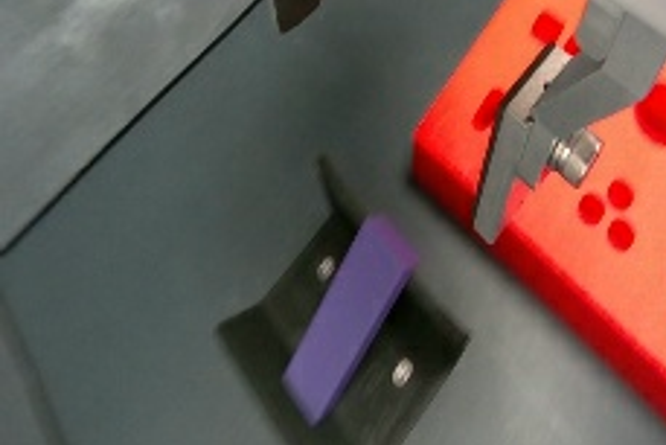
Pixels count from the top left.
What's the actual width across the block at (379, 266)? 36 millimetres
